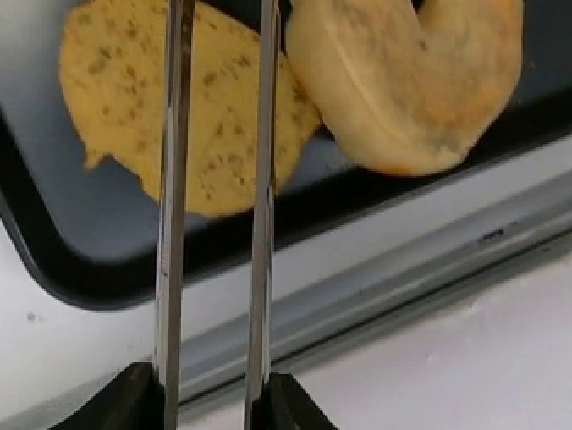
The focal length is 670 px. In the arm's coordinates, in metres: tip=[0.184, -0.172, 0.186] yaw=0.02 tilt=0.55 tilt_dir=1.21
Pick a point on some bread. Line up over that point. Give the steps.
Bread: at (407, 83)
Going straight down, the gripper lands at: (141, 206)
Gap right in the image ~ 0.099 m
Gap up in the image ~ 0.056 m
Image right, in the arm's axes = (cos(yaw), sin(yaw)) = (cos(0.02), sin(0.02)) = (1.000, 0.020)
Image up, in the arm's axes = (-sin(yaw), cos(yaw)) = (-0.020, 1.000)
Move = gap right * image right + gap up * image up = 0.099 * (1.000, 0.020) + 0.056 * (-0.020, 1.000) = (0.098, 0.058) m
New position = tip + move = (0.184, -0.172) + (0.098, 0.058) = (0.282, -0.114) m
Distance to move = sqrt(0.098**2 + 0.058**2) = 0.114 m
Lined up already (within 0.02 m)? 0.114 >= 0.02, so no
